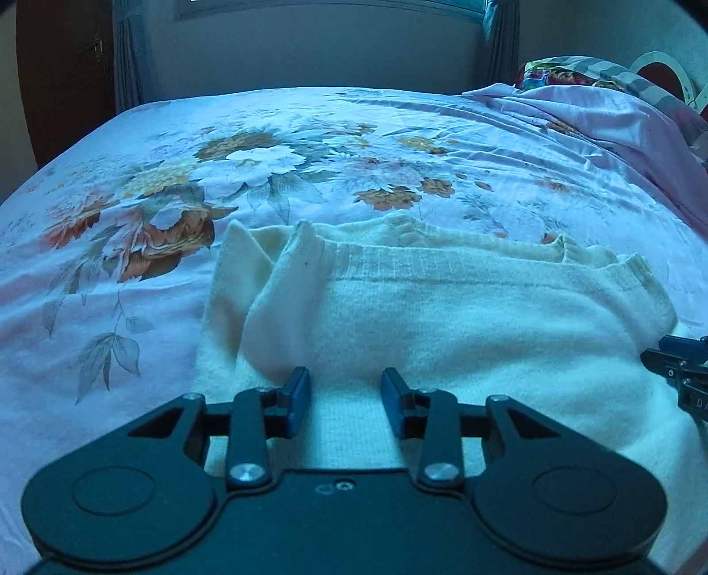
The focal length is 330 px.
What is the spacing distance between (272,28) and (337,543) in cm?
182.6

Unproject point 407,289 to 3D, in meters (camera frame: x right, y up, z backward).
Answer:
(0.039, 0.006, -0.204)

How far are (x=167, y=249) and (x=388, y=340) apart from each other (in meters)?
0.194

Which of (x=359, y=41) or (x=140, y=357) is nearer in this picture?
(x=140, y=357)

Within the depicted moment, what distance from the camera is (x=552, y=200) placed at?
343 millimetres

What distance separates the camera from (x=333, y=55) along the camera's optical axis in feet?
4.282

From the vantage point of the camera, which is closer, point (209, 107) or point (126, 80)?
point (209, 107)

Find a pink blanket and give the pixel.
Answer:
(620,128)

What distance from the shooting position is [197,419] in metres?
0.081

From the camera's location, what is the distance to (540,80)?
0.704m

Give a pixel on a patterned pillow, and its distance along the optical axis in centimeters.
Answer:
(558,73), 65.1 centimeters

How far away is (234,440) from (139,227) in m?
0.277

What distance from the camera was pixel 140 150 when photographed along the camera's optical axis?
1.498ft

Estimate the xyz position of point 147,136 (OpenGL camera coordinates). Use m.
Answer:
(-0.406, 0.334, -0.523)

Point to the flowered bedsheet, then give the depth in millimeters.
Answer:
(133,266), 228 millimeters

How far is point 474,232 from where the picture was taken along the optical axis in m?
0.270

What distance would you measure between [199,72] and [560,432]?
6.153 ft

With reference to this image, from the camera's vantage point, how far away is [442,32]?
4.072ft

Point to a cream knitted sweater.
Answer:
[443, 310]

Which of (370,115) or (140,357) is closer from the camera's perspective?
(140,357)

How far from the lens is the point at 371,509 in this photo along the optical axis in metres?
0.051
